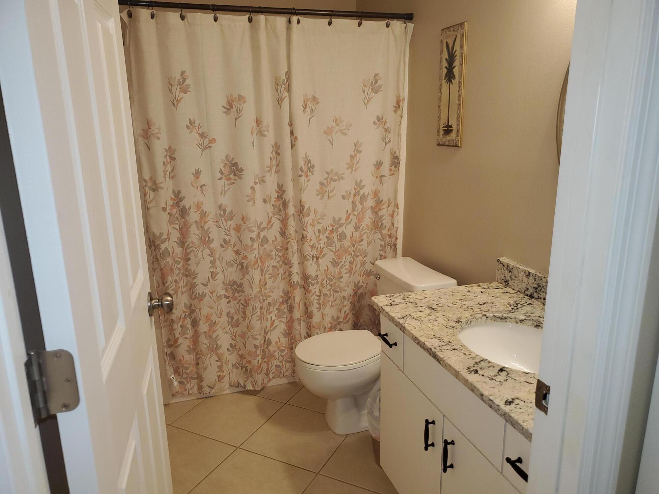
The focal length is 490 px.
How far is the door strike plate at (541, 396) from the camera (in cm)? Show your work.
Edges: (539, 378), (547, 414)
Physical size ≈ 6.6 cm
Size in pixels = √((547 − 539)² + (414 − 378)²) = 37 px
Distance = focal length × physical size ÷ size in pixels = 490 × 6.6 ÷ 37 = 87.4 cm
